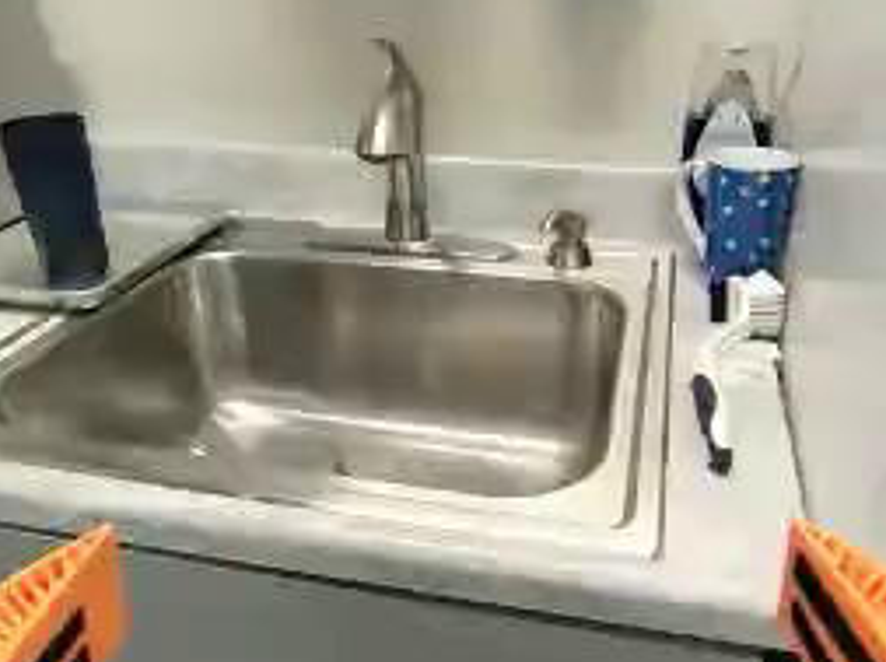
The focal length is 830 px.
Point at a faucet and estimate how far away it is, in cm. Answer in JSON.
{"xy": [386, 138], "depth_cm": 90.2}
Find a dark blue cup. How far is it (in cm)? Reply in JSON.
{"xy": [50, 162], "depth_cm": 84.5}
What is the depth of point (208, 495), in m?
0.574
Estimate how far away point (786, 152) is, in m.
0.807
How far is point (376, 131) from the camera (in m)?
0.902
